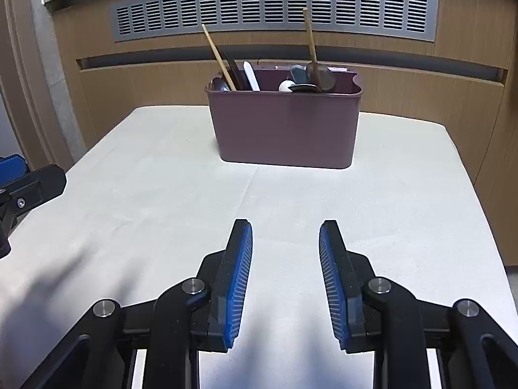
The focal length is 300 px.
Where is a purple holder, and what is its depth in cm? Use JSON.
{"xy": [268, 125], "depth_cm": 35.9}
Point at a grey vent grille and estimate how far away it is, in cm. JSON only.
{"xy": [363, 8], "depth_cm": 41.1}
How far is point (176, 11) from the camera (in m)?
0.46
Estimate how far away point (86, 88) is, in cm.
58.4
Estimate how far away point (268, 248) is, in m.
0.28
